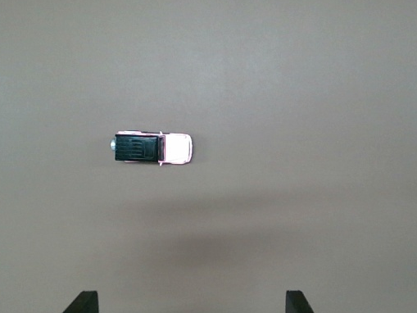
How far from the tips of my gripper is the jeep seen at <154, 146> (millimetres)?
Around 371 mm to the jeep seen at <154, 146>.
